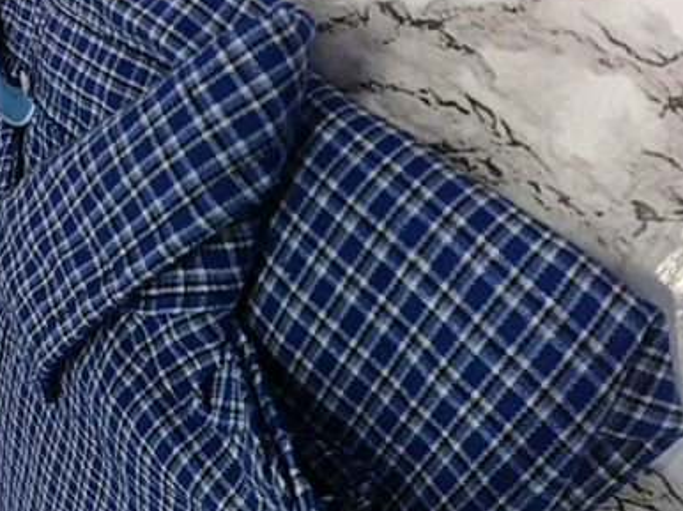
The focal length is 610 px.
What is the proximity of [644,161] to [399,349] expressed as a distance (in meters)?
0.051

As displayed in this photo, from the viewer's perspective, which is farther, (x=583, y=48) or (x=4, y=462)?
(x=4, y=462)

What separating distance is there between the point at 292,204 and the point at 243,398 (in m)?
0.035

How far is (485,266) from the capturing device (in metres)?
0.090

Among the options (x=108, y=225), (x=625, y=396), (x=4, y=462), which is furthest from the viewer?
(x=4, y=462)

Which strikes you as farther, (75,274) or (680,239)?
(75,274)

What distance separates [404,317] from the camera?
96 mm

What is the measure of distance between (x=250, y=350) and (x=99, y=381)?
44 mm

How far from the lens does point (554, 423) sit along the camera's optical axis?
84 mm

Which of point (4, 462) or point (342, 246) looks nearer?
point (342, 246)

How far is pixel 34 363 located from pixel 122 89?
6.6 cm

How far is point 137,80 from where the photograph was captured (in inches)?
4.81

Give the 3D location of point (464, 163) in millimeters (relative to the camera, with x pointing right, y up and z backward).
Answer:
(23, 17, -111)

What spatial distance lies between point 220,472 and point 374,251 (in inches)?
2.07

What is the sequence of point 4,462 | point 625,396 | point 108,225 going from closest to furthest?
point 625,396
point 108,225
point 4,462

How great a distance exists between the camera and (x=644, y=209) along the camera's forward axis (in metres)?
0.092

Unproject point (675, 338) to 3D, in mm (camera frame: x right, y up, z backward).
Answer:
(55, -14, -90)

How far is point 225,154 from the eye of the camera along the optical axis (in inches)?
3.89

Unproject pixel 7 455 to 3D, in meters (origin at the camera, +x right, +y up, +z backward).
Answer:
(-0.104, -0.064, -0.166)

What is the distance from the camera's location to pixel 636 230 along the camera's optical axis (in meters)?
0.093

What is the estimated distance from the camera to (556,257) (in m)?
0.087

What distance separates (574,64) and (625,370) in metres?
0.051

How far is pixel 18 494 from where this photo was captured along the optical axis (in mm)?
165
